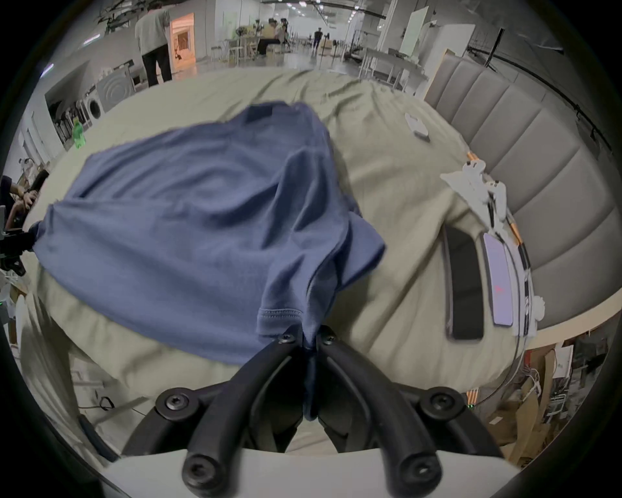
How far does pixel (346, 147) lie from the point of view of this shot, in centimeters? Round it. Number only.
27
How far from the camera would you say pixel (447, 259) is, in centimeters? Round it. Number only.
19
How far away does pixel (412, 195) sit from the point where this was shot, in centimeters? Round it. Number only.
24
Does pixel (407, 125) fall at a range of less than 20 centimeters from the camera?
nope
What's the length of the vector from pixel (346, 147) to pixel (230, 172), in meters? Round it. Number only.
0.19
